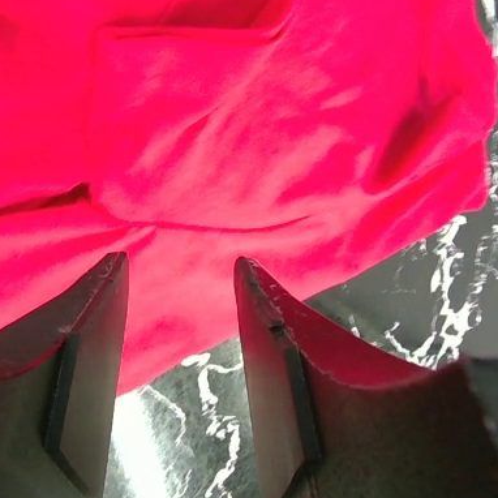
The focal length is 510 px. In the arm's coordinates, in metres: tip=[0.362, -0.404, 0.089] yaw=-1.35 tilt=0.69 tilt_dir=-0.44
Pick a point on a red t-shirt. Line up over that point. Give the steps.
Red t-shirt: at (200, 106)
Spot straight below the gripper: (118, 208)
Gap right in the picture: about 0.035 m
Gap up in the picture: about 0.037 m
Picture right, in the arm's axes = (cos(yaw), sin(yaw)) = (cos(-1.35), sin(-1.35)) = (0.219, -0.976)
Picture up, in the arm's axes = (-sin(yaw), cos(yaw)) = (0.976, 0.219)
Move = gap right * picture right + gap up * picture up = 0.035 * (0.219, -0.976) + 0.037 * (0.976, 0.219) = (0.044, -0.026) m
New position = tip + move = (0.362, -0.404) + (0.044, -0.026) = (0.406, -0.430) m
Distance to move = sqrt(0.044^2 + (-0.026)^2) = 0.051 m
Lined up to begin with (within 0.02 m)? 0.051 >= 0.02, so no
